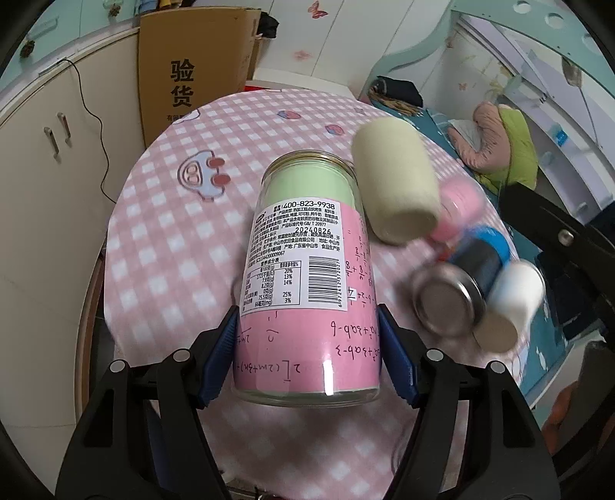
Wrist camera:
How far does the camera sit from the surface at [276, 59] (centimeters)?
It's 115.3 cm away.
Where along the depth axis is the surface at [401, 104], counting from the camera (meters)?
Its depth is about 1.200 m.
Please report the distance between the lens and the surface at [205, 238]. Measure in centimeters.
The surface at [205, 238] sits about 15.8 cm away.
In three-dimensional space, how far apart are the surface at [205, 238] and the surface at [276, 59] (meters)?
The distance is about 1.568 m.
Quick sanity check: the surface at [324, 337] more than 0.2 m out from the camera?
No.
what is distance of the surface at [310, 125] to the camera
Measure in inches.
The depth is 11.1 in.
